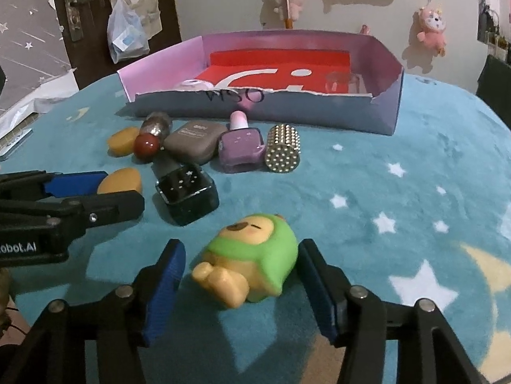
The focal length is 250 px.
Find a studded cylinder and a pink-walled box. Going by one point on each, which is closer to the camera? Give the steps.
Studded cylinder: at (282, 141), depth ≈ 17.1 cm
Pink-walled box: at (331, 79), depth ≈ 31.6 cm
Depths: 17.1 < 31.6
Closer: studded cylinder
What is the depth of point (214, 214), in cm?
15.7
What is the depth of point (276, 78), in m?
0.348
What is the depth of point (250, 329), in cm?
9.8
